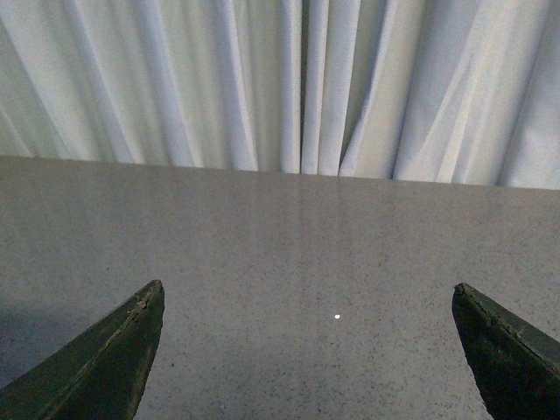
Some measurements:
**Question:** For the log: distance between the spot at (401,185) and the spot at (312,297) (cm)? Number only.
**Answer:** 32.0

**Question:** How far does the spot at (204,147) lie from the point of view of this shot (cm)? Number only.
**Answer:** 71.9

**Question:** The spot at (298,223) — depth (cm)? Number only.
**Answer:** 53.7

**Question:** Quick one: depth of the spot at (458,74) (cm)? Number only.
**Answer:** 49.8

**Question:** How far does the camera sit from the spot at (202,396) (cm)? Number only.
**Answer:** 31.0

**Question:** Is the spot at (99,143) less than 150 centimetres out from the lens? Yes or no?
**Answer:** Yes.

